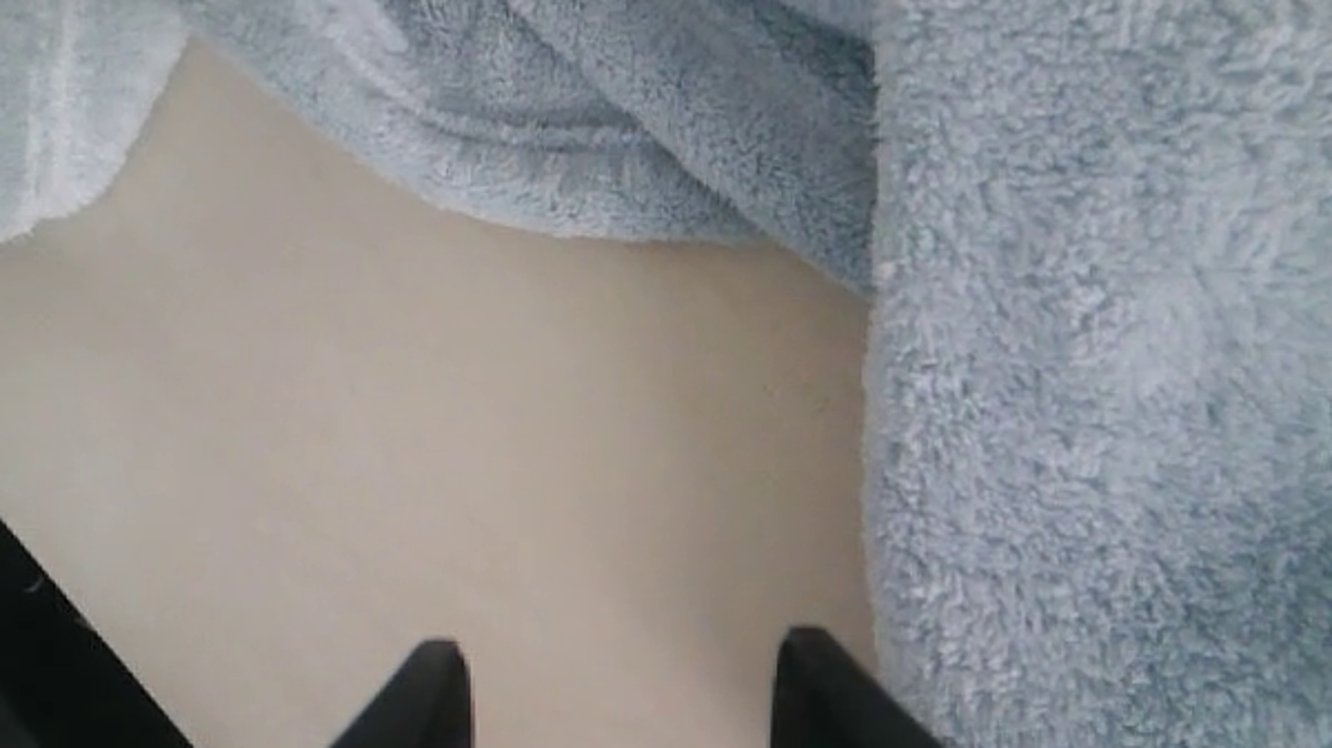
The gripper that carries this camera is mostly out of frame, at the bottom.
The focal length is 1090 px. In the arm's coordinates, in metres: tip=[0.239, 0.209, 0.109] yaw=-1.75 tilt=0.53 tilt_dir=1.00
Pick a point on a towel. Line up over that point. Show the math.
Towel: pixel (1057, 143)
Going straight down, the gripper lands at: (877, 506)
Error right in the image ≈ 0.032 m
Error up in the image ≈ 0.066 m
Image right, in the arm's axes = (cos(yaw), sin(yaw)) = (cos(-1.75), sin(-1.75)) = (-0.178, -0.984)
Image up, in the arm's axes = (-sin(yaw), cos(yaw)) = (0.984, -0.178)
Move = error right × image right + error up × image up = 0.032 × (-0.178, -0.984) + 0.066 × (0.984, -0.178) = (0.059, -0.043) m
Goal = tip + move = (0.239, 0.209) + (0.059, -0.043) = (0.298, 0.166) m
Distance to move = √(0.059² + (-0.043)²) = 0.073 m
Lined up to begin with (within 0.02 m)? 0.073 ≥ 0.02, so no
